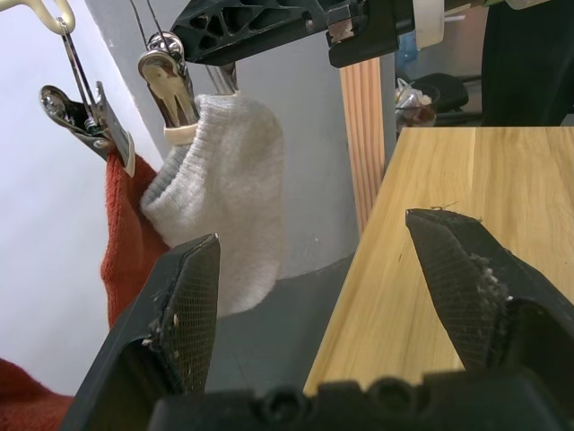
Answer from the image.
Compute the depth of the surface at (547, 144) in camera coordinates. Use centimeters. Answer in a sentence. Looking through the camera, the surface at (547, 144) is about 40.6 cm away.
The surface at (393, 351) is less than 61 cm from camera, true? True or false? True.
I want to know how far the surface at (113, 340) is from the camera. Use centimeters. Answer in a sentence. From the lens, the surface at (113, 340) is about 6.3 cm away.
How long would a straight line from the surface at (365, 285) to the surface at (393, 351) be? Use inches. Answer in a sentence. The distance separating the surface at (365, 285) and the surface at (393, 351) is roughly 2.5 in.
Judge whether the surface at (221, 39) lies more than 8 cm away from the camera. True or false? True.
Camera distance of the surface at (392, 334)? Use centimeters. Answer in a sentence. Along the camera's viewing axis, the surface at (392, 334) is 27.3 cm out.
